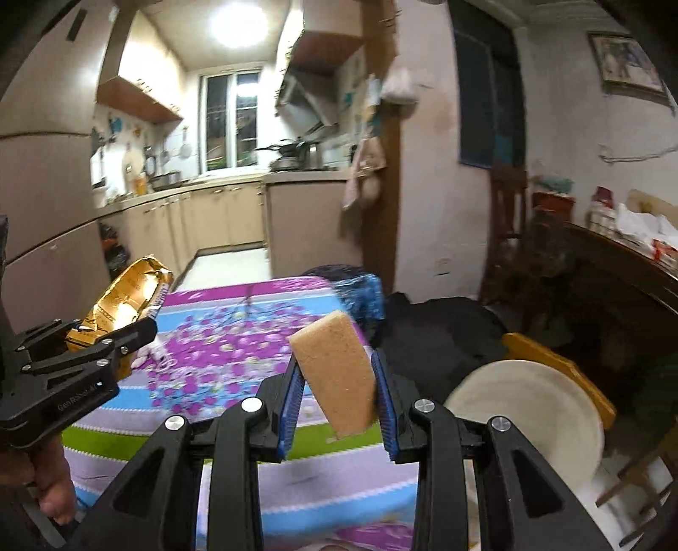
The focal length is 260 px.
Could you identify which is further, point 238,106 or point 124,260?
point 238,106

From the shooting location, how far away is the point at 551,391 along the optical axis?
291 millimetres

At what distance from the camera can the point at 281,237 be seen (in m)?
1.335

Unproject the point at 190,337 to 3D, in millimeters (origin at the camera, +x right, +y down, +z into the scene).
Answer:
(-280, 91, 433)

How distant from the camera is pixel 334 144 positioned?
180.5cm

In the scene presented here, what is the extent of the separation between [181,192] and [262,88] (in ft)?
5.575

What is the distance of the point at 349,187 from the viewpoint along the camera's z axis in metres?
1.172

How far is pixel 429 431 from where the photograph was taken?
0.214ft

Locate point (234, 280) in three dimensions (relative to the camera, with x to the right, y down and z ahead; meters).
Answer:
(-0.853, -0.072, 2.016)

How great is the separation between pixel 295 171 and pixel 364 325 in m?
1.110

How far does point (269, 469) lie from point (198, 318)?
37.3cm

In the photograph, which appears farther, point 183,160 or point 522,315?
point 183,160

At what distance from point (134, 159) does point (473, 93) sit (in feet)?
9.200

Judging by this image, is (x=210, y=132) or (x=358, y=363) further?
(x=210, y=132)

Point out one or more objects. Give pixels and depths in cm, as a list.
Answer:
- bin (533, 406): 31.8 cm
- tan sponge block (339, 373): 10.3 cm

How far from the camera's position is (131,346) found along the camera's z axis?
0.401 ft

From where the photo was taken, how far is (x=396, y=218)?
45.64 inches

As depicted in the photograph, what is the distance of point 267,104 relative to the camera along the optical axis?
2.527 meters
